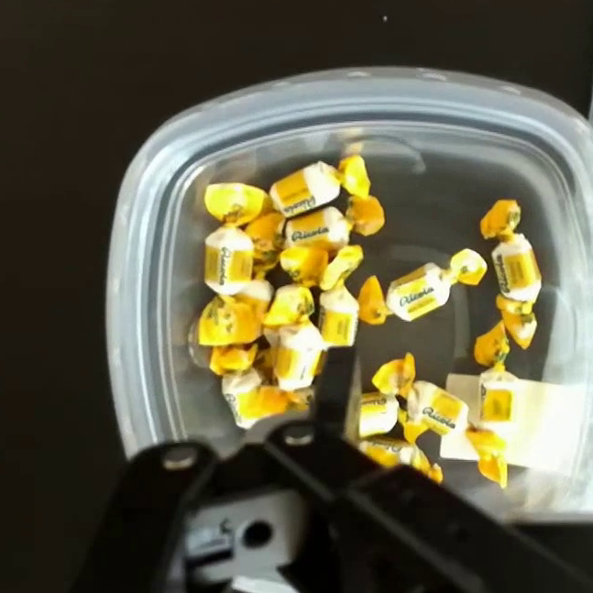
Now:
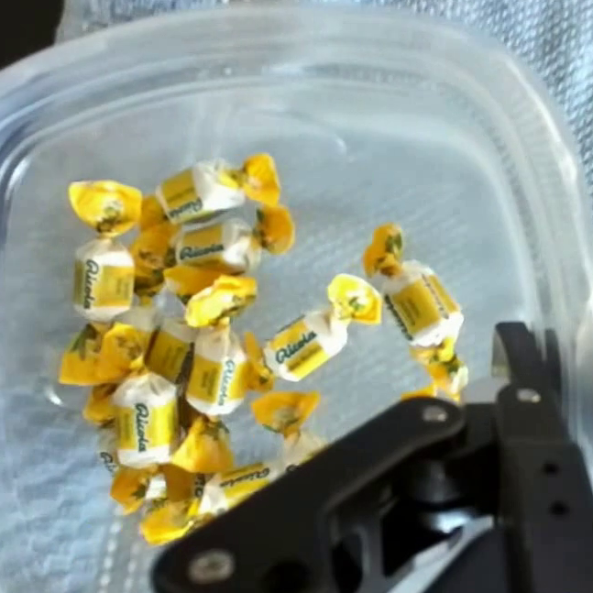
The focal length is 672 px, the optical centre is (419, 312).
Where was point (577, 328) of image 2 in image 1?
moved
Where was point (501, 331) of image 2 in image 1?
moved
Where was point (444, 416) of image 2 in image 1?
on the gripper
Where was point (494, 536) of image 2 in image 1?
on the gripper
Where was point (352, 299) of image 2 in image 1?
moved
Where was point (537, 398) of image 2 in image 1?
on the gripper
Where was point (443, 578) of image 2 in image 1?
on the gripper
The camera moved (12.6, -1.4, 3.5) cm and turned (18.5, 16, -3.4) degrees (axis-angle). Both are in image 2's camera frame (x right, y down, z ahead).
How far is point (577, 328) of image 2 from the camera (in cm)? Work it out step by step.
In image 1: it moved, so can't triangulate
Estimated depth ≈ 15.5 cm
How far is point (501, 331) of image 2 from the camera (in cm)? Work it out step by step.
In image 1: it moved, so can't triangulate
Estimated depth ≈ 16.5 cm
